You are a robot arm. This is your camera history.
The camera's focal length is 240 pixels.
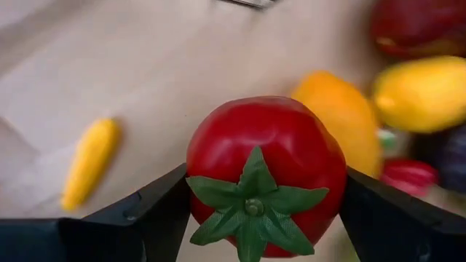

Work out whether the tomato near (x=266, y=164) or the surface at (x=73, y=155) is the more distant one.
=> Looks like the surface at (x=73, y=155).
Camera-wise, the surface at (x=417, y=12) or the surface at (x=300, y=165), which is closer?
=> The surface at (x=300, y=165) is the nearer one.
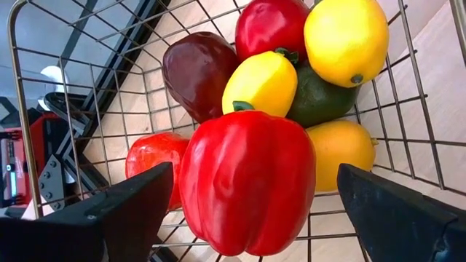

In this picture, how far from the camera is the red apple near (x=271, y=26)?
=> Looks like 176mm.
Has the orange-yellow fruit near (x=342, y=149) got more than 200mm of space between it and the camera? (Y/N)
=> N
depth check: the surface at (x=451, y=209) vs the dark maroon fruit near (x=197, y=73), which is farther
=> I think the dark maroon fruit near (x=197, y=73).
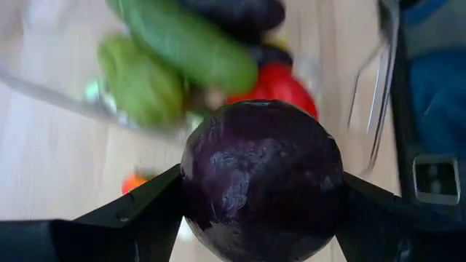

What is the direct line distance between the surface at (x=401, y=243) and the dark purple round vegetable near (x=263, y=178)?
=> I get 39mm.
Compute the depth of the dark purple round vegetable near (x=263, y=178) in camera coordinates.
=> Estimated at 72mm.
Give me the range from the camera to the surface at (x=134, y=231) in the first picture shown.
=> I'd say 57mm.
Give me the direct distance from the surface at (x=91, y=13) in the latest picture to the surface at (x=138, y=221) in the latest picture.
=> About 275mm apart.
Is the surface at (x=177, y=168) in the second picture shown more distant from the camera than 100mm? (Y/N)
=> Y
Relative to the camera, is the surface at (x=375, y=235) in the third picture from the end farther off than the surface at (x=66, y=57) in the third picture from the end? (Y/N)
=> N
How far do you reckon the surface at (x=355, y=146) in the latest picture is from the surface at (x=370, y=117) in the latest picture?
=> About 41mm apart.
